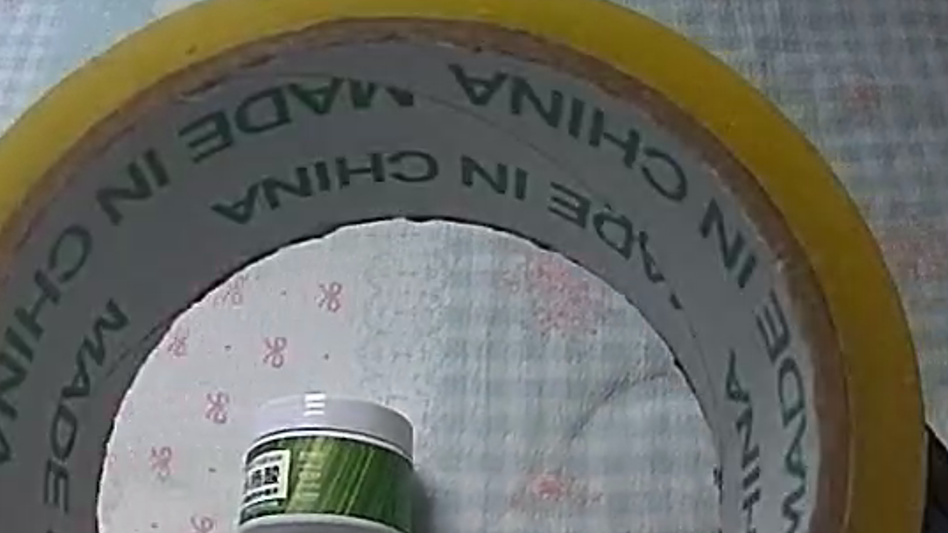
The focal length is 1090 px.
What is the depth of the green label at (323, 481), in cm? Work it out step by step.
Physical size ≈ 6.4 cm
Edges: (246, 477), (412, 487)
Apparent size = sqrt((412 - 246)^2 + (487 - 477)^2) = 166 px
Depth = focal length * physical size / apparent size = 1090 * 6.4 / 166 = 42.0 cm
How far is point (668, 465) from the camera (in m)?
0.433
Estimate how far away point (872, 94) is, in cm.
53.1
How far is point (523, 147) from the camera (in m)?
0.116
